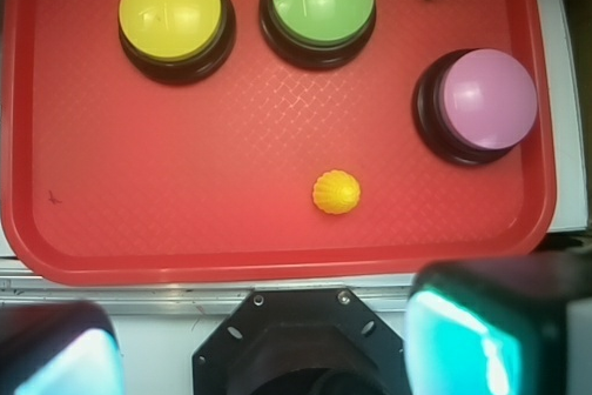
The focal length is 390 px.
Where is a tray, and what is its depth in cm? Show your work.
Position in the image: (138, 180)
Opposite edges: (3, 93), (545, 84)
Size in the image = √((545 − 3)² + (93 − 84)²) = 542 px
Actual size ≈ 41.5 cm
Depth = focal length × actual size ÷ size in the image = 390 × 41.5 ÷ 542 = 29.9 cm
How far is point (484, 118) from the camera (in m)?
0.267
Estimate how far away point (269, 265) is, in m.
0.276
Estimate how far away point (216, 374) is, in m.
0.258
